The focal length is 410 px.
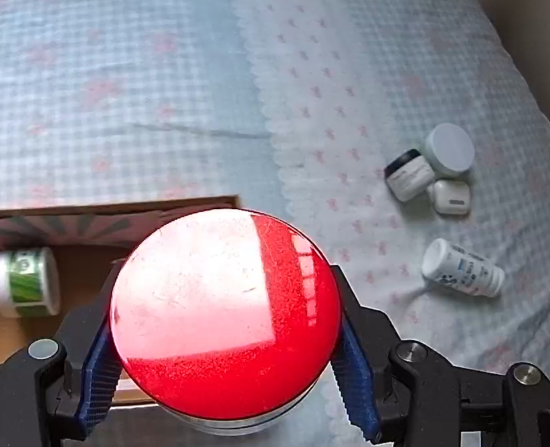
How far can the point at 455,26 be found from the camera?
0.614 metres

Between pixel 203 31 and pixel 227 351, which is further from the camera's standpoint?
pixel 203 31

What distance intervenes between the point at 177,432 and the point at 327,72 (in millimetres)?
477

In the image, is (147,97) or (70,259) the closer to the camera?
(70,259)

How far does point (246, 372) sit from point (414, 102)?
0.544 meters

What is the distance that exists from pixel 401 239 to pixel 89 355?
454mm

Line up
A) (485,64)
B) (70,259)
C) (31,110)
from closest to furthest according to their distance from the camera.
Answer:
(70,259)
(31,110)
(485,64)

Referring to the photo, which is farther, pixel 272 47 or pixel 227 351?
pixel 272 47

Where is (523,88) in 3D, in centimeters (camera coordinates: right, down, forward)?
(46.6, -22.9, 62.5)

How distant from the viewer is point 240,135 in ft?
1.565

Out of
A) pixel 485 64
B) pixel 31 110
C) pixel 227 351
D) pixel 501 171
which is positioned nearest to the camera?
pixel 227 351

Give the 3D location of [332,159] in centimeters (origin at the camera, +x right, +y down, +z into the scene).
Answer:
(7.1, -7.8, 49.5)

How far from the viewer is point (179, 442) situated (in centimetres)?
36.8

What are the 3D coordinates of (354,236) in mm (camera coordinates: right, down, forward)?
(93, 17, 475)

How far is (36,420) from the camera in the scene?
0.054 m

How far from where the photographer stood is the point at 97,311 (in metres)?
0.088

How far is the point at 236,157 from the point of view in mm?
471

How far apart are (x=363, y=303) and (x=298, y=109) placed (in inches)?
9.79

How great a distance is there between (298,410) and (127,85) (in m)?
0.429

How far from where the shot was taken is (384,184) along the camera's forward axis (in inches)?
19.71

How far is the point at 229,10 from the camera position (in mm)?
527

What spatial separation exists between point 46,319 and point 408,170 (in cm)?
43.3

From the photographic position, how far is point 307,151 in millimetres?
491
